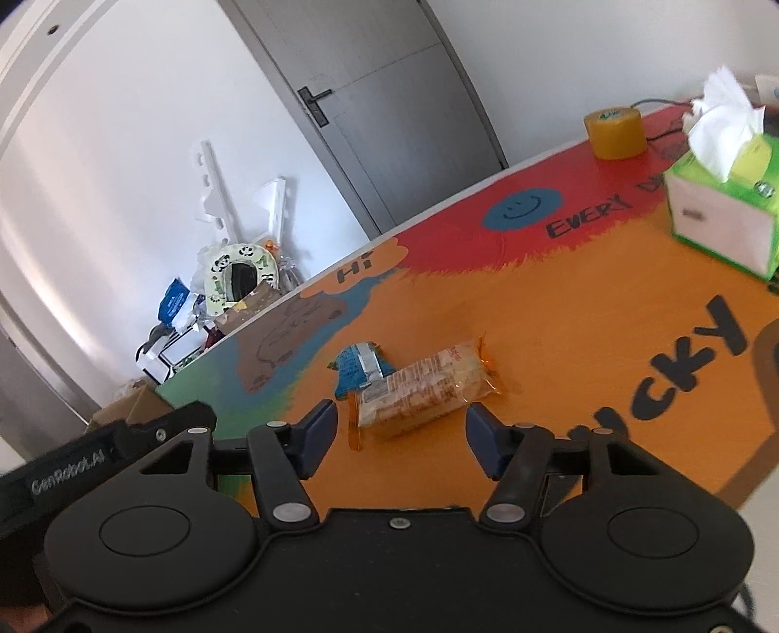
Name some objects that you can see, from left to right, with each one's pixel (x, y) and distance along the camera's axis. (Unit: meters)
- cardboard box: [143, 405]; 0.238 m
- blue plastic packet: [176, 294]; 1.813 m
- white plastic bracket: [217, 210]; 1.588 m
- cardboard box: [264, 295]; 1.652 m
- white plastic bracket: [271, 197]; 1.671 m
- gray door: [387, 98]; 1.569 m
- clear plastic snack package: [427, 389]; 0.216 m
- yellow tape roll: [614, 133]; 0.340 m

